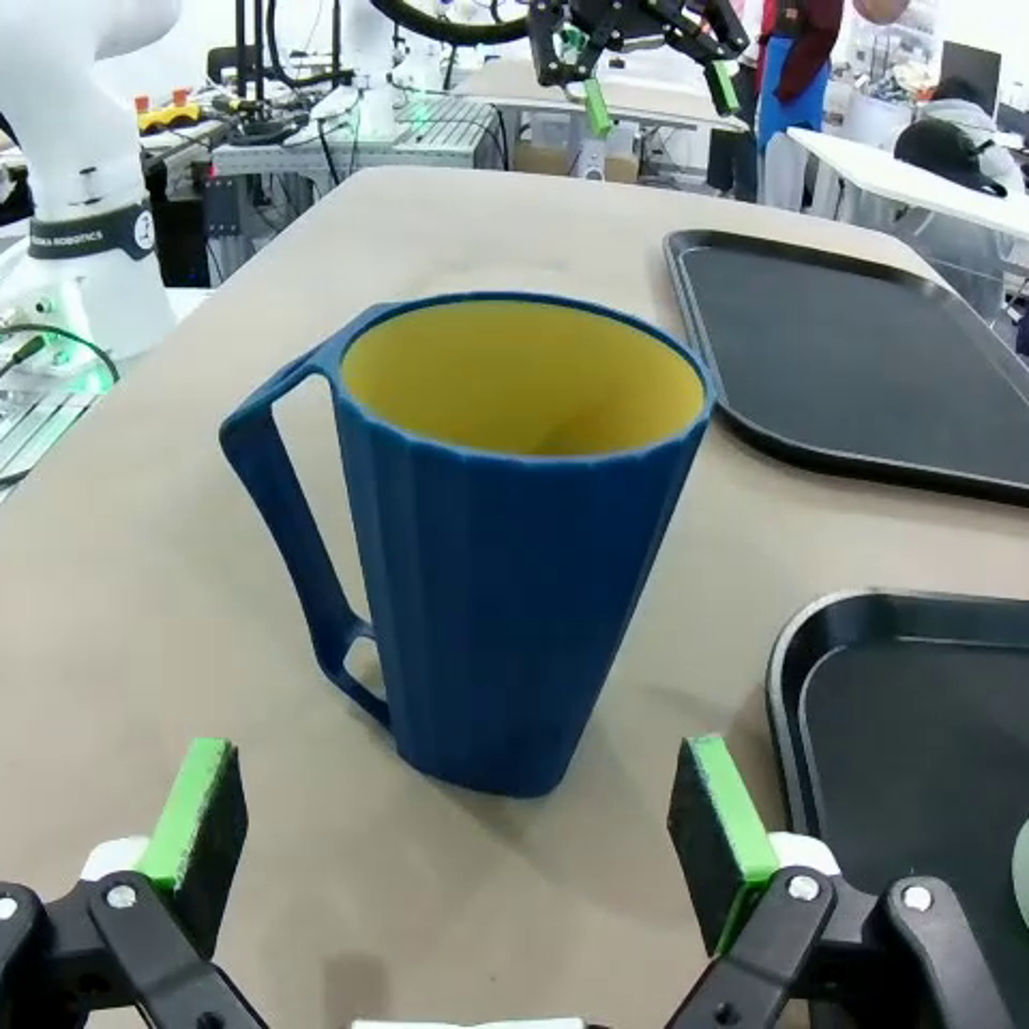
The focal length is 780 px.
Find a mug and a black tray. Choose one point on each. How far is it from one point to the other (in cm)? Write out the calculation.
Mug: at (522, 429), depth: about 20.3 cm
Black tray: at (854, 365), depth: about 43.6 cm
Gap across the image: about 23.7 cm
Depth gap = 43.6 - 20.3 = 23.3 cm
Total distance = sqrt(gap across the image^2 + depth gap^2) = sqrt(23.7^2 + 23.3^2) = 33.2 cm
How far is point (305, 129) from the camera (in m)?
1.635
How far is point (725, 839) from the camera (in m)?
0.101
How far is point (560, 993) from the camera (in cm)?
16.5
